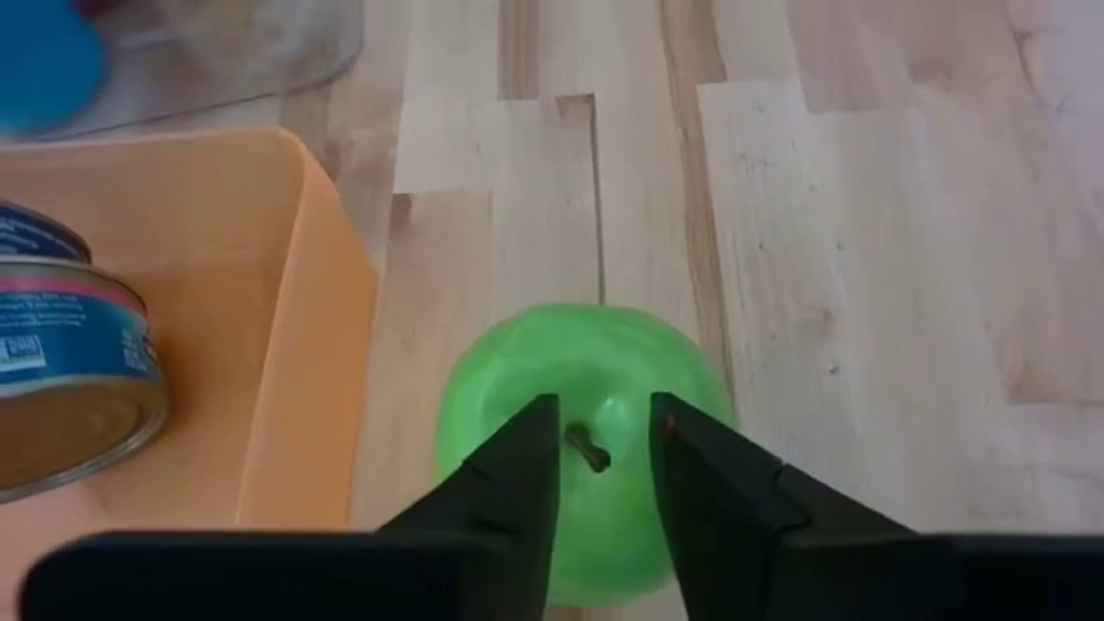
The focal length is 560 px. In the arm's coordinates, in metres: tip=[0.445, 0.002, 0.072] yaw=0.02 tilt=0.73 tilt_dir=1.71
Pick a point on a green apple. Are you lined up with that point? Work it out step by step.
Green apple: pixel (599, 354)
Where the gripper would land if it went straight down: (609, 425)
Offset right in the image ~ -0.002 m
Offset up in the image ~ 0.017 m
Image right, in the arm's axes = (cos(yaw), sin(yaw)) = (cos(0.02), sin(0.02)) = (1.000, 0.020)
Image up, in the arm's axes = (-sin(yaw), cos(yaw)) = (-0.020, 1.000)
Move = offset right * image right + offset up * image up = -0.002 * (1.000, 0.020) + 0.017 * (-0.020, 1.000) = (-0.002, 0.017) m
New position = tip + move = (0.445, 0.002) + (-0.002, 0.017) = (0.443, 0.019) m
Length of the move = sqrt((-0.002)**2 + 0.017**2) = 0.017 m
Lined up (within 0.02 m)? 0.017 < 0.02, so yes
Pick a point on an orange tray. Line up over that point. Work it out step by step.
Orange tray: pixel (204, 213)
Where the gripper would land if it went straight down: (609, 425)
Offset right in the image ~ -0.148 m
Offset up in the image ~ 0.089 m
Image right, in the arm's axes = (cos(yaw), sin(yaw)) = (cos(0.02), sin(0.02)) = (1.000, 0.020)
Image up, in the arm's axes = (-sin(yaw), cos(yaw)) = (-0.020, 1.000)
Move = offset right * image right + offset up * image up = -0.148 * (1.000, 0.020) + 0.089 * (-0.020, 1.000) = (-0.150, 0.086) m
New position = tip + move = (0.445, 0.002) + (-0.150, 0.086) = (0.295, 0.088) m
Length of the move = sqrt((-0.150)**2 + 0.086**2) = 0.173 m
Lined up before moving (within 0.02 m)? 0.173 >= 0.02, so no
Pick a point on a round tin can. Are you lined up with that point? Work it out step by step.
Round tin can: pixel (81, 385)
Where the gripper would land if it went straight down: (609, 425)
Offset right in the image ~ -0.151 m
Offset up in the image ~ 0.017 m
Image right, in the arm's axes = (cos(yaw), sin(yaw)) = (cos(0.02), sin(0.02)) = (1.000, 0.020)
Image up, in the arm's axes = (-sin(yaw), cos(yaw)) = (-0.020, 1.000)
Move = offset right * image right + offset up * image up = -0.151 * (1.000, 0.020) + 0.017 * (-0.020, 1.000) = (-0.151, 0.014) m
New position = tip + move = (0.445, 0.002) + (-0.151, 0.014) = (0.294, 0.016) m
Length of the move = sqrt((-0.151)**2 + 0.014**2) = 0.152 m
Lined up (within 0.02 m)? 0.152 >= 0.02, so no
